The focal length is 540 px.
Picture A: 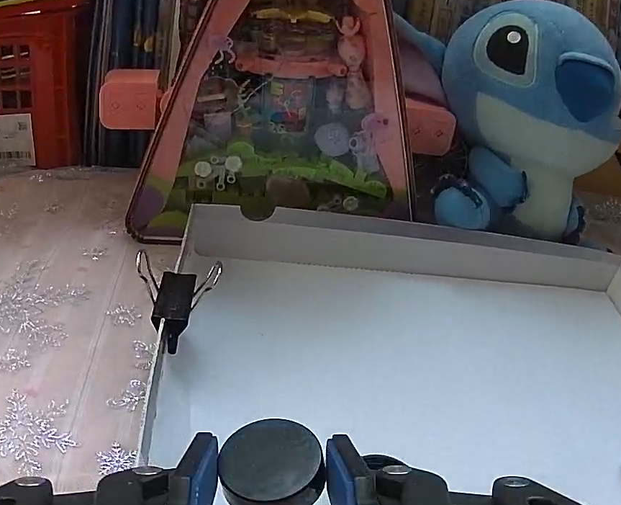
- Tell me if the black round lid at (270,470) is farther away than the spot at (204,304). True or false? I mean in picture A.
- False.
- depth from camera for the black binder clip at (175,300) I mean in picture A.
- 0.22 m.
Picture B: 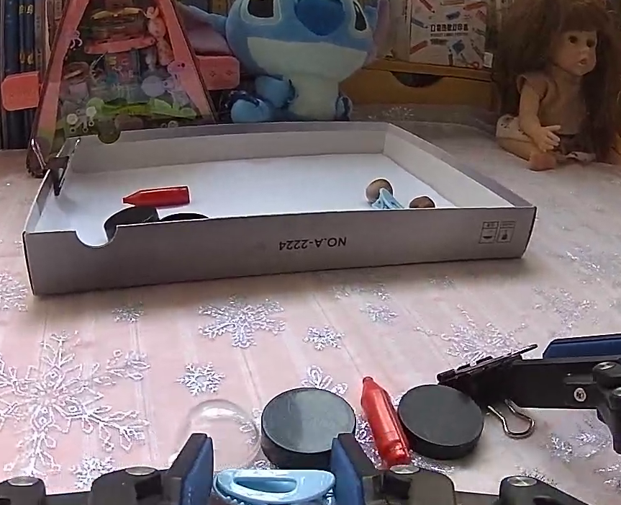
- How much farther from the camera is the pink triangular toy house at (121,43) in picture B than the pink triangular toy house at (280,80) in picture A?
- 0.14 m.
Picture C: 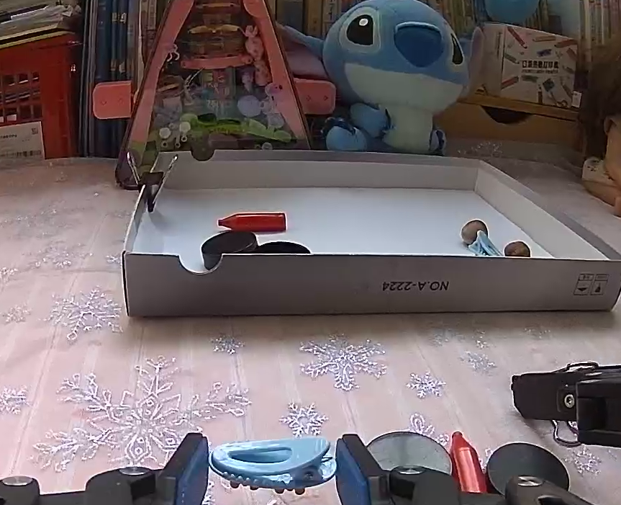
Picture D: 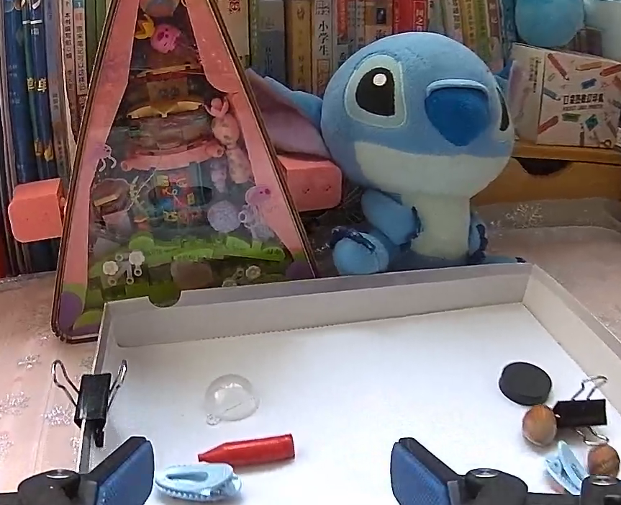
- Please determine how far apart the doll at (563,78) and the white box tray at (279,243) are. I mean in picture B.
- 0.51 m.
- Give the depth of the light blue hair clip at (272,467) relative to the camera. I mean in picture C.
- 0.14 m.
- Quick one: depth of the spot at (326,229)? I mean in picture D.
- 0.38 m.
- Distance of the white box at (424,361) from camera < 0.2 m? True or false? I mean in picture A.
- False.
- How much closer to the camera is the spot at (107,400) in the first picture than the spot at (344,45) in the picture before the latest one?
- 0.27 m.
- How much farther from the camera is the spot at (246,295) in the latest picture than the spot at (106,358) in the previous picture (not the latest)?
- 0.10 m.
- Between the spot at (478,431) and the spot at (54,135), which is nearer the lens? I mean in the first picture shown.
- The spot at (478,431).
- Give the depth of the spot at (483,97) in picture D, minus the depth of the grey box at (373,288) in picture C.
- 0.06 m.
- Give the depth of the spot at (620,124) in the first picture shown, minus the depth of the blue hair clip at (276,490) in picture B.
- 0.18 m.
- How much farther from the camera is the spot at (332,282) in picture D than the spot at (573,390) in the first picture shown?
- 0.08 m.
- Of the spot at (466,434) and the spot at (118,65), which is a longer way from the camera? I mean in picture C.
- The spot at (118,65).
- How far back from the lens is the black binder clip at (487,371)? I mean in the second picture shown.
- 0.20 m.
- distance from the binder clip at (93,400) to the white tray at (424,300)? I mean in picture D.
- 0.22 m.
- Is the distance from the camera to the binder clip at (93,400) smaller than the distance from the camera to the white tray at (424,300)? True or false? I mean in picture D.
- True.
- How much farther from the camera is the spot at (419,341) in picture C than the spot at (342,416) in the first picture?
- 0.04 m.
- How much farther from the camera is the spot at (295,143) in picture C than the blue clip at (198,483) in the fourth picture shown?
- 0.28 m.
